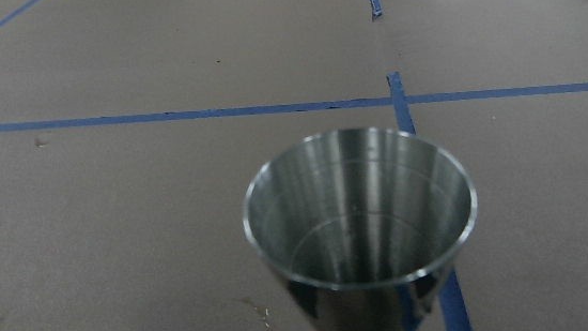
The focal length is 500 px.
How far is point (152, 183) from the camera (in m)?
0.295
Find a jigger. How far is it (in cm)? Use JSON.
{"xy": [359, 217], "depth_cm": 13.3}
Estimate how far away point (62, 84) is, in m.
0.410
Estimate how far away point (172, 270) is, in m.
0.238
